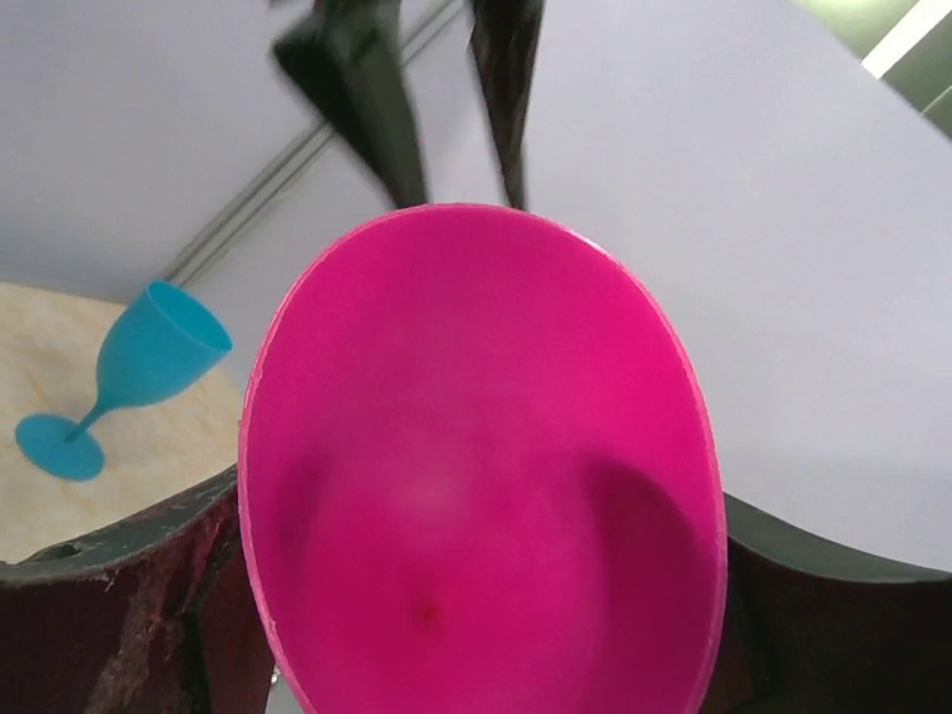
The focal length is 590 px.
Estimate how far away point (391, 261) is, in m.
0.110
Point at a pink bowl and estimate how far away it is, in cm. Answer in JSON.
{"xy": [484, 528], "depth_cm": 13.1}
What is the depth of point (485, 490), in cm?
13.4
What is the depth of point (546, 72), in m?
0.809
